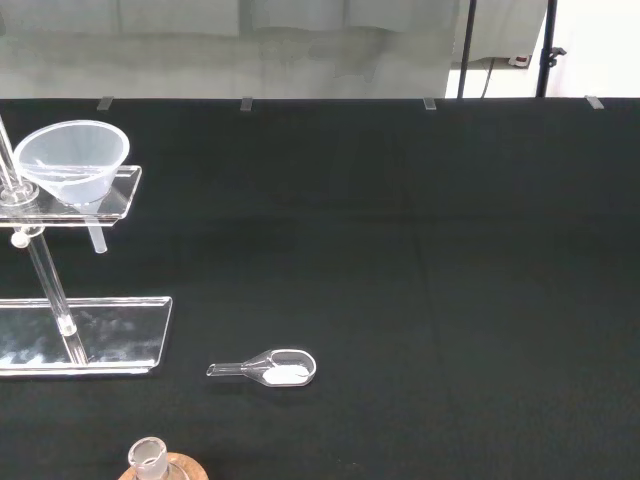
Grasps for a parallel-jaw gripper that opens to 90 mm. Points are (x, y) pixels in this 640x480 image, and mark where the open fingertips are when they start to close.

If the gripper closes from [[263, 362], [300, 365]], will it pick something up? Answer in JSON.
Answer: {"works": false, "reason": "too_narrow"}

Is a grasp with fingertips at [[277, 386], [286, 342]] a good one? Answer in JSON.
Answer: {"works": true}

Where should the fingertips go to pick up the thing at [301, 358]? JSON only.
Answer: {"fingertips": [[271, 387], [294, 341]]}

